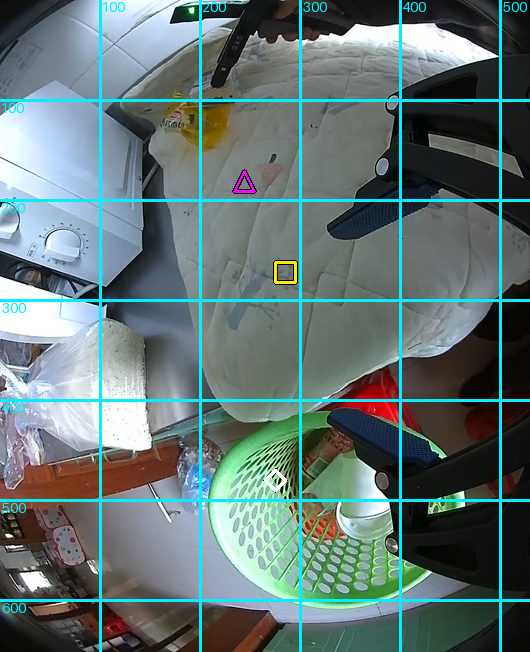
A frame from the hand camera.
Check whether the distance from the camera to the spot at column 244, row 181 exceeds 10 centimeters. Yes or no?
yes
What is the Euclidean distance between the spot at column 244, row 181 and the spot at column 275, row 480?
38.3 centimeters
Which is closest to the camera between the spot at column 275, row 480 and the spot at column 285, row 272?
the spot at column 285, row 272
